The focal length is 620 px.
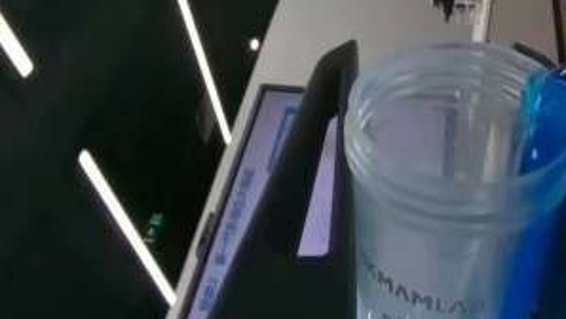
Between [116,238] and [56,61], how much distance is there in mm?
1504

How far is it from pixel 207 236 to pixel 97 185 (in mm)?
1848

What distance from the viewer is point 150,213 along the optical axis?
5.364 metres

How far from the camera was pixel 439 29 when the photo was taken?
3864 mm

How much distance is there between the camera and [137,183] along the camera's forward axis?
514.5 cm

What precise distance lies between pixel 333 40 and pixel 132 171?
6.753ft

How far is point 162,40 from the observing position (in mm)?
5101

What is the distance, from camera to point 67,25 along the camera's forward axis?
4226mm

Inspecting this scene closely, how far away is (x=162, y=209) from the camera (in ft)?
18.186

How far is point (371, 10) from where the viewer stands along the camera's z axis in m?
4.042

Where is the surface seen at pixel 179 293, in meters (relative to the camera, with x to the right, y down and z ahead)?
(-0.454, 0.604, 3.005)

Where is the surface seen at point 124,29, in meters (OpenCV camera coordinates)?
(-1.153, -0.974, 4.706)

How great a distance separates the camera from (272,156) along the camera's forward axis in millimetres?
3320

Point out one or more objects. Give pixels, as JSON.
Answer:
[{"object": "tube", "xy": [439, 207]}]
